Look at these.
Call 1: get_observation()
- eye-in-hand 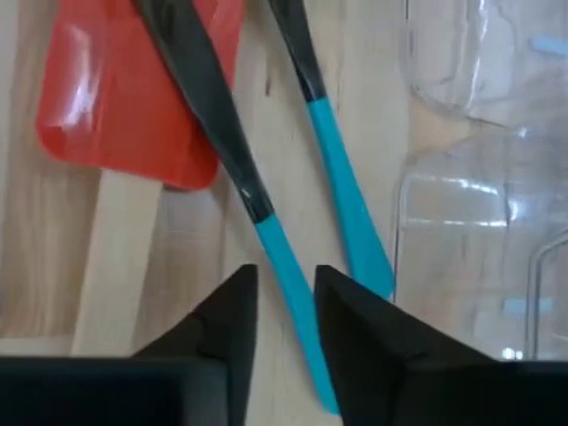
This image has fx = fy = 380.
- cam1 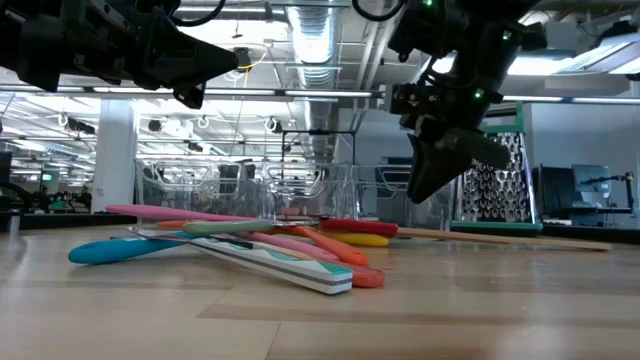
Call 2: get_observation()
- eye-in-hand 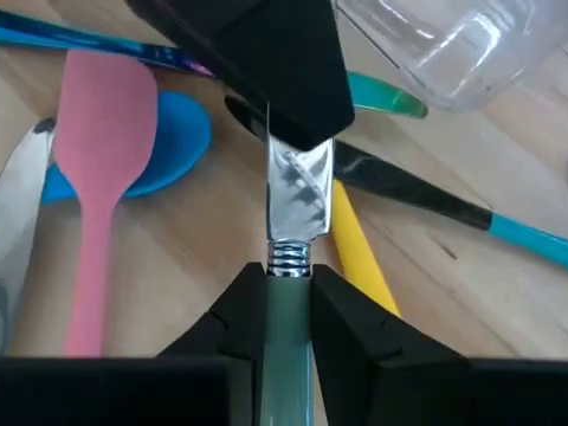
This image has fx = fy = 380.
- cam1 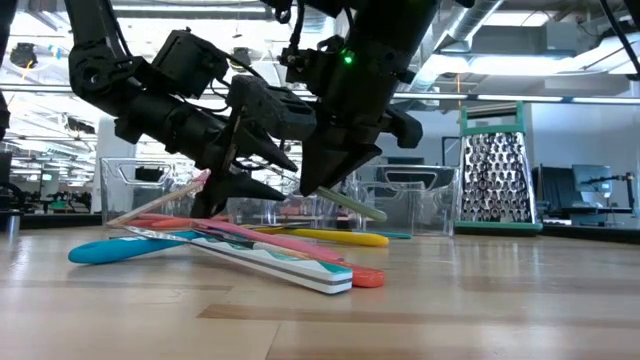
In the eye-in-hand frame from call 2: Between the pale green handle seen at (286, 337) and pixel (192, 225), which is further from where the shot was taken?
Pixel (192, 225).
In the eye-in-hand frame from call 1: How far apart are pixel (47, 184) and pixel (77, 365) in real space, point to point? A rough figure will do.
114 millimetres.
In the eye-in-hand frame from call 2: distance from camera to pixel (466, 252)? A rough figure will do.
189 millimetres.
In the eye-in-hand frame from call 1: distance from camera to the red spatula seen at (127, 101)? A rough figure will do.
122 millimetres.
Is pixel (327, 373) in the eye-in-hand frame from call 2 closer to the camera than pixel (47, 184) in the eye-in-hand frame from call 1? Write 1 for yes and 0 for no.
1
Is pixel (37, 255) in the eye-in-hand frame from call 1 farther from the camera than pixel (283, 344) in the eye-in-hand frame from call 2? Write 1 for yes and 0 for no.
1
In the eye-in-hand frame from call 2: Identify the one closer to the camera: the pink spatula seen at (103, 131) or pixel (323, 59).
Pixel (323, 59).
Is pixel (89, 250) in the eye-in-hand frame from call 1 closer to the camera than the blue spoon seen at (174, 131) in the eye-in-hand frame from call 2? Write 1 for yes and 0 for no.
1
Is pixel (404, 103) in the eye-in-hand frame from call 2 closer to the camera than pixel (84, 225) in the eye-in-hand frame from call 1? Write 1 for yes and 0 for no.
0
